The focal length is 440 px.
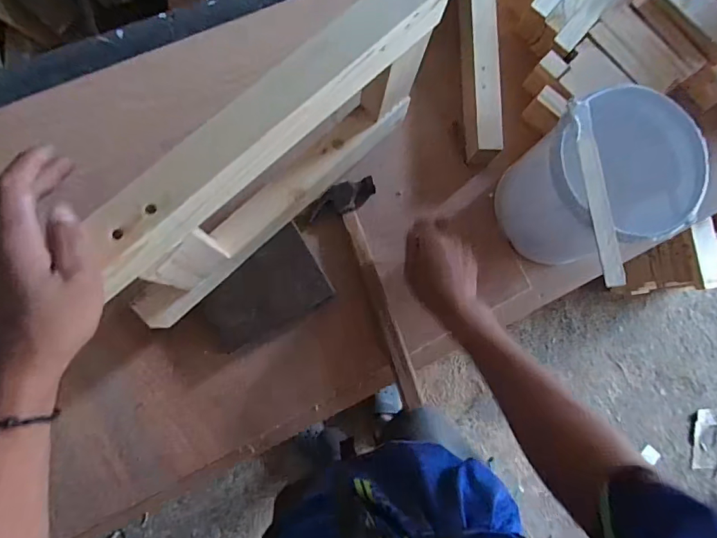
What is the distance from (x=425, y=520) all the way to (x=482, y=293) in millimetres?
304

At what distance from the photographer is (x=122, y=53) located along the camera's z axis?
2.275ft

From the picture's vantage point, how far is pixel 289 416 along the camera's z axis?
0.607 meters

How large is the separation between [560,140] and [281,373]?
0.461 metres

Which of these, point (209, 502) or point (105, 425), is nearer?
point (105, 425)

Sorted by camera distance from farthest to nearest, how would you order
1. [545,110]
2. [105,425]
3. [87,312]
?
[545,110], [105,425], [87,312]

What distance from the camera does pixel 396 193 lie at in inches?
25.74

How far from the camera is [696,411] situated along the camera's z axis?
1.419 metres

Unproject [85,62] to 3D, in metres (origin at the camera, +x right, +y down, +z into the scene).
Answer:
(-0.408, -0.309, 0.677)

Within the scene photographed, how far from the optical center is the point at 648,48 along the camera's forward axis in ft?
2.217

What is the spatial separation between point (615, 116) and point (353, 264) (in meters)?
0.379

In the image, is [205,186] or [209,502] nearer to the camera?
[205,186]

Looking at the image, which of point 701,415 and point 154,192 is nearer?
point 154,192

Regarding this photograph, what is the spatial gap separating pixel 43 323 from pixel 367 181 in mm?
429

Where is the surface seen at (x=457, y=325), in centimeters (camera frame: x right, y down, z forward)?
(10.9, 6.2, 47.8)

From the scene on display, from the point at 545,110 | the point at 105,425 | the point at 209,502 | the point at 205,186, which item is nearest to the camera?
the point at 205,186

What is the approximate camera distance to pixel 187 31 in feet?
2.332

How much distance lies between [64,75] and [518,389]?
75.6 cm

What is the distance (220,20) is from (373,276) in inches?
18.89

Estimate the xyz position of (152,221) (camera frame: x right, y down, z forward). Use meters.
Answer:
(-0.152, -0.035, 0.331)

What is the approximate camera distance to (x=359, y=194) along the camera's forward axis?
628mm

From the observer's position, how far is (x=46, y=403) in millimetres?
284

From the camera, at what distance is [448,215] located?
1.988ft
